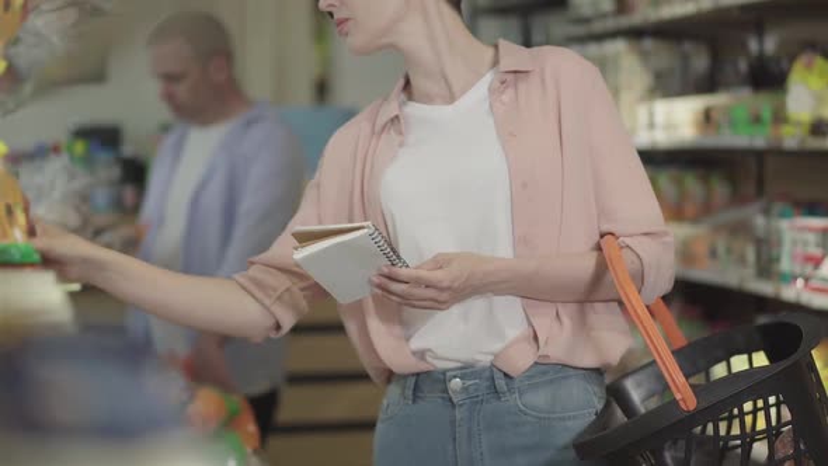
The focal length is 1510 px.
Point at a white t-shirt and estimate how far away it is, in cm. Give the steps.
Location: (453, 221)
Edges: (445, 105), (465, 364)
Span in the image = sqrt((465 - 445)**2 + (364 - 105)**2) = 260 px
Real span ~ 38.6 cm
Distance = focal length * real span / span in the image = 1510 * 38.6 / 260 = 224.2 cm
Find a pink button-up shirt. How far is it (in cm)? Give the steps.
Location: (548, 214)
Edges: (240, 281), (644, 171)
Span in the image = sqrt((644 - 240)**2 + (281 - 171)**2) = 419 px
Real span ~ 61.9 cm
Distance = focal length * real span / span in the image = 1510 * 61.9 / 419 = 223.1 cm
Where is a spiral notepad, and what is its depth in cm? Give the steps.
Location: (344, 257)
Edges: (294, 251), (407, 264)
Span in the image = sqrt((407 - 294)**2 + (264 - 251)**2) = 114 px
Real span ~ 15.8 cm
Distance = focal length * real span / span in the image = 1510 * 15.8 / 114 = 209.3 cm
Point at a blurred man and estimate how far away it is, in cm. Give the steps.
Location: (214, 198)
Edges: (201, 13), (264, 434)
Span in the image = sqrt((264 - 201)**2 + (434 - 13)**2) = 426 px
Real span ~ 92.6 cm
Distance = focal length * real span / span in the image = 1510 * 92.6 / 426 = 328.2 cm
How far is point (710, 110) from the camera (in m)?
4.201
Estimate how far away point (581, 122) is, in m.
2.212
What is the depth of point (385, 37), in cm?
225.5
